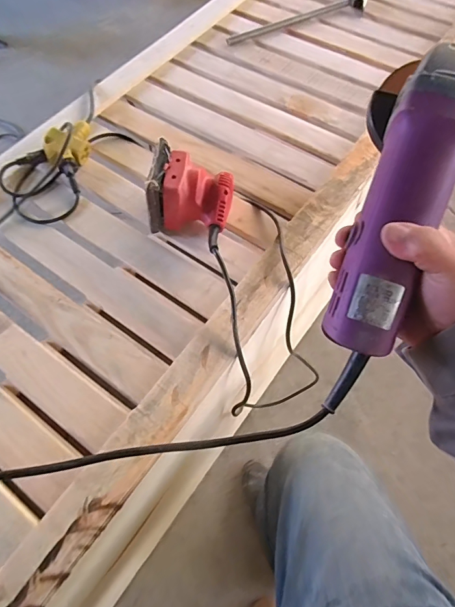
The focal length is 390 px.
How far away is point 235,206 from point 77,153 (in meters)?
0.316

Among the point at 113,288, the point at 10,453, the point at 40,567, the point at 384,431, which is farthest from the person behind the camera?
the point at 384,431

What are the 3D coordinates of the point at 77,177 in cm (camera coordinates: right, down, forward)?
(-27.8, -23.5, 73.8)

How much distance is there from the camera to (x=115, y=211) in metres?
0.698

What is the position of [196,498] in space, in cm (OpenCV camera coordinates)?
(-7.7, 48.9, 97.9)

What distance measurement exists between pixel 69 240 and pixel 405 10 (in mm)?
940

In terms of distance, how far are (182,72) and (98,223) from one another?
1.445 ft

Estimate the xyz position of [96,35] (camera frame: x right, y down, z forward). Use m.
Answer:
(-0.643, -1.320, 1.958)

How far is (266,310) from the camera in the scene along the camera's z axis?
579 millimetres

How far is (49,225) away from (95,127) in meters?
0.239

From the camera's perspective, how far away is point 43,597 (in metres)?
0.426

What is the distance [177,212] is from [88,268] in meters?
0.174

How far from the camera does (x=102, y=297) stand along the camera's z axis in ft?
2.028

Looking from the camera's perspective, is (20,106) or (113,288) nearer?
(113,288)

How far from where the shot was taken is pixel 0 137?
5.306ft

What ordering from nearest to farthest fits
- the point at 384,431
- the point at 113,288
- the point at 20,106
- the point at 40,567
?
1. the point at 40,567
2. the point at 113,288
3. the point at 384,431
4. the point at 20,106

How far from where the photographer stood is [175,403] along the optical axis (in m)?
0.518

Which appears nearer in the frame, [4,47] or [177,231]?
[177,231]

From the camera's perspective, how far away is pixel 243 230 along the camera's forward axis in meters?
0.669

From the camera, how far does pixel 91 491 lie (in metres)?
0.477

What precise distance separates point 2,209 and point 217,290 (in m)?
0.434

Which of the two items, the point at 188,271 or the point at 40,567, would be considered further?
the point at 188,271

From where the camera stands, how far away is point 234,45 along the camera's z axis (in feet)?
3.016
